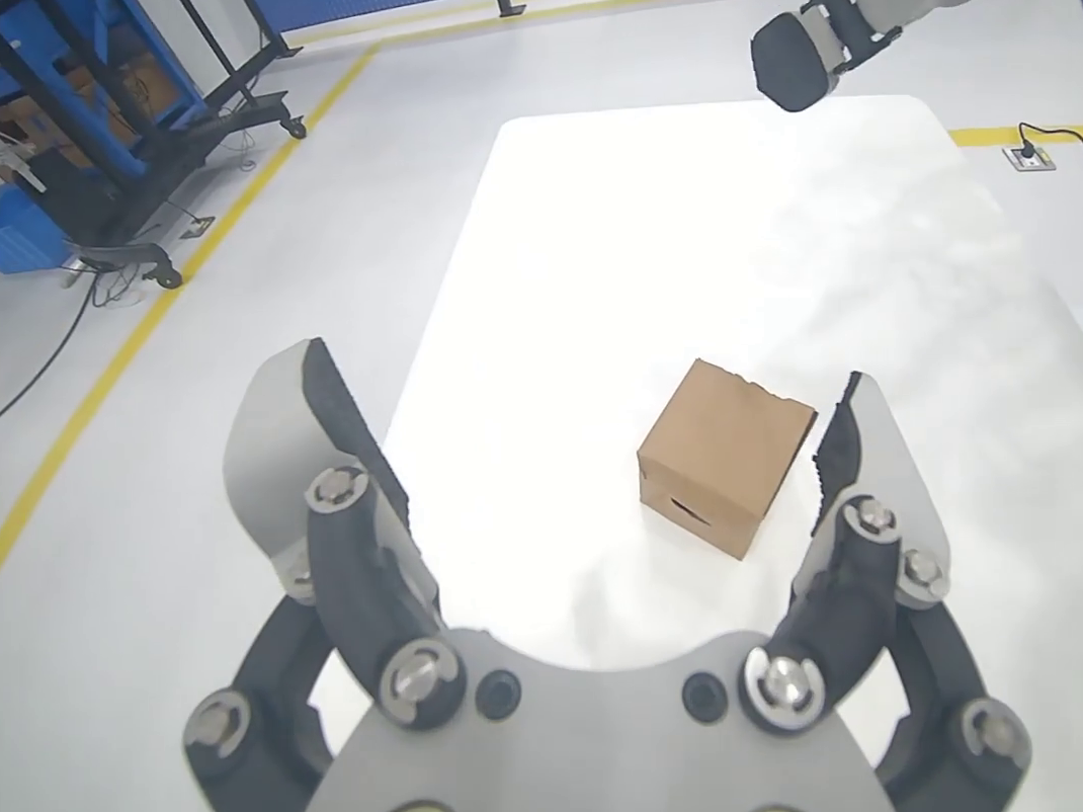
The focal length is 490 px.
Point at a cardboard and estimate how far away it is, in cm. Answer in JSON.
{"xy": [718, 456], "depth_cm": 27.8}
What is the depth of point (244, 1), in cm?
283.5
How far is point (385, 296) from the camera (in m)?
1.471
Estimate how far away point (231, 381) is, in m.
1.354
